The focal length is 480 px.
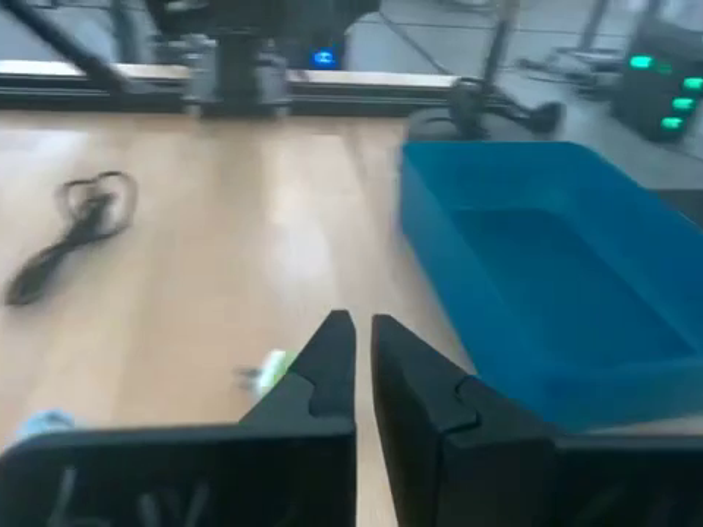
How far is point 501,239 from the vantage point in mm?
431

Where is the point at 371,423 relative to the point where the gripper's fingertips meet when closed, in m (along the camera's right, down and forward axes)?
(0.005, 0.073, 0.160)

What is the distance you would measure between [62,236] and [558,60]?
4100 mm

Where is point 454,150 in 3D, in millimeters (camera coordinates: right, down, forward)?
(91, -101, 425)

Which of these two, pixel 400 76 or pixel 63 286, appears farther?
pixel 400 76

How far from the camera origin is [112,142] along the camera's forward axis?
1.654 ft

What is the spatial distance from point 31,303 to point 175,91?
1.176ft

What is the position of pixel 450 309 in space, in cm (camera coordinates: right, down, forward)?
(6.8, 3.2, 33.5)

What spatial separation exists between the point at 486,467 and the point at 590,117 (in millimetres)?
3797

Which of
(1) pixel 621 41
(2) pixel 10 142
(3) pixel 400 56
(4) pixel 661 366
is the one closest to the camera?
(4) pixel 661 366

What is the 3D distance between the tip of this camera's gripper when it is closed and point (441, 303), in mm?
248

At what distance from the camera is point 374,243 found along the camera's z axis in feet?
1.332

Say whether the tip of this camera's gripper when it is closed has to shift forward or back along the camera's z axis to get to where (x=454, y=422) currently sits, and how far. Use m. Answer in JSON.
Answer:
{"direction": "back", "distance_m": 0.048}

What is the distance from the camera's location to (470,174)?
0.442 metres

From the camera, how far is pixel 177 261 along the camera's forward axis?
0.362m

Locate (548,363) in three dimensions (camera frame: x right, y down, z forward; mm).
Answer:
(95, 48, 233)

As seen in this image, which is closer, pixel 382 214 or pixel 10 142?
pixel 382 214

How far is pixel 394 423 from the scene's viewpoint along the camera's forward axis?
0.274 feet

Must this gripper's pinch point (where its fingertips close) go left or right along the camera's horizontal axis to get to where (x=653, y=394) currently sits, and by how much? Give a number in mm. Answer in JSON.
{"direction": "right", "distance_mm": 155}

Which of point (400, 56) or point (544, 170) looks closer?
point (544, 170)

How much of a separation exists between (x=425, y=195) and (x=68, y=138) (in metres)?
0.403

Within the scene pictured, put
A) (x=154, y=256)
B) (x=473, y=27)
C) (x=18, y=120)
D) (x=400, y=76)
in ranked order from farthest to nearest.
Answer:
(x=473, y=27) → (x=400, y=76) → (x=18, y=120) → (x=154, y=256)

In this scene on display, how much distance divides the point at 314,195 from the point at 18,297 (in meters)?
0.256

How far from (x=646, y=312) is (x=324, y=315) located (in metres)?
0.246

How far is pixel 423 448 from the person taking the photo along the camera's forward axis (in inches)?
2.69

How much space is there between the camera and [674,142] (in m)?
3.086

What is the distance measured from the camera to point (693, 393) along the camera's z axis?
0.269m
